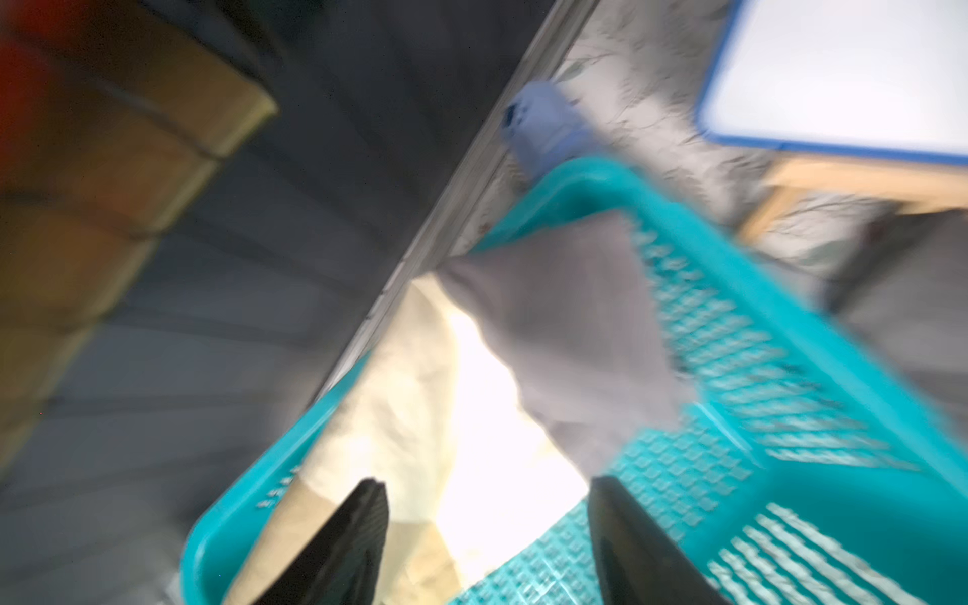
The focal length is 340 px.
In the direction the gripper is pointing, how far off is the cream cloth at column 399, row 366? Answer in cm. -> 7.1 centimeters.
How far should you strafe to line up with the cream cloth at column 399, row 366? Answer in cm. -> That's 4.1 centimeters left.
